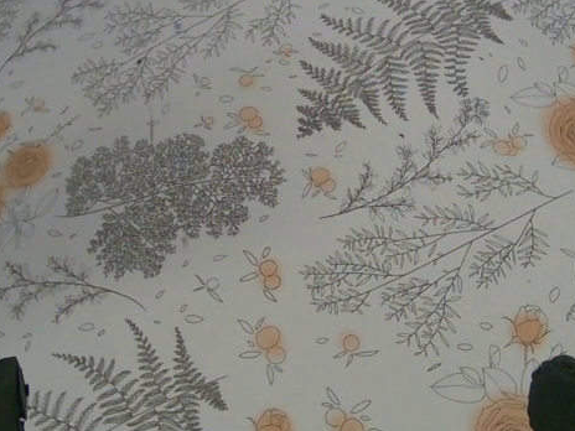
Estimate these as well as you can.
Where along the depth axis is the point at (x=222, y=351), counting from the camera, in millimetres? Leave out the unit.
282
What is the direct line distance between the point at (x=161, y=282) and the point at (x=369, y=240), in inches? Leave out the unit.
4.6
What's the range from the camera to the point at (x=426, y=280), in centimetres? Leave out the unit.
28.8
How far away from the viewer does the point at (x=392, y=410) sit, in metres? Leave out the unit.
0.269
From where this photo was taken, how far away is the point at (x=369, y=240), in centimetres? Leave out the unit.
29.6
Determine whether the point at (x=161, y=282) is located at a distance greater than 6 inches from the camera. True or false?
True.
